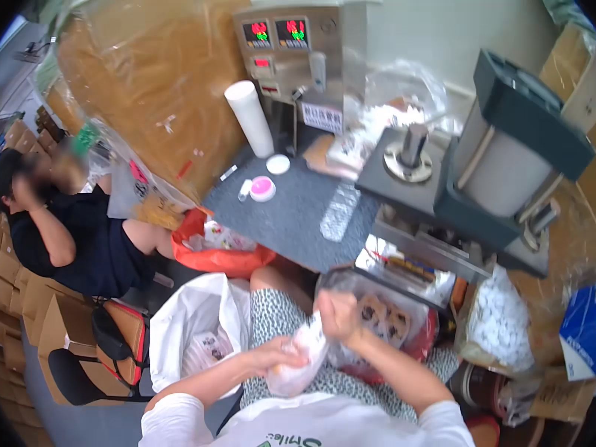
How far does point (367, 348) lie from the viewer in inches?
11.82

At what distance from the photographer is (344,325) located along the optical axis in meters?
0.291

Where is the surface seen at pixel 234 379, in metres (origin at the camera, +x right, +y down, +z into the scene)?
(-0.110, 0.264, 0.313)

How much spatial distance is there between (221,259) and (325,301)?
443 millimetres

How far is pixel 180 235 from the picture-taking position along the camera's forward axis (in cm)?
70.1

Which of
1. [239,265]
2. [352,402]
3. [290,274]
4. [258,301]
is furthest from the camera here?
[290,274]

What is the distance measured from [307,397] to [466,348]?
0.279 m

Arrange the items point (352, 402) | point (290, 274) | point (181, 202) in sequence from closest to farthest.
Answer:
point (352, 402)
point (181, 202)
point (290, 274)

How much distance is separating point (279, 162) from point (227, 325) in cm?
43.0

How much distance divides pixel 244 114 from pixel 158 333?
2.095ft

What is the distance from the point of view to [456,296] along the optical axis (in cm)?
35.7

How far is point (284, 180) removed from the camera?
55.7cm

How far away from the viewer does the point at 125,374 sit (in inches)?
19.95

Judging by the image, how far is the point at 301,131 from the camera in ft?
1.920

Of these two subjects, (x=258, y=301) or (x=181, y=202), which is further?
(x=258, y=301)

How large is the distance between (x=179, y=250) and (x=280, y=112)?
0.516m

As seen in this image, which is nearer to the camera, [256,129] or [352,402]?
[352,402]

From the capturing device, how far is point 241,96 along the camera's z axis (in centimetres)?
42.0

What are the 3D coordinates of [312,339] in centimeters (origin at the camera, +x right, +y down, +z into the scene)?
(2.2, 17.2, 30.9)

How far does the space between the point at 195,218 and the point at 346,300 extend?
65.7cm

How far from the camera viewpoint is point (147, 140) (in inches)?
14.39

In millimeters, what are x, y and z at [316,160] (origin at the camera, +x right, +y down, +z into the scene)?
(44, -154, 546)
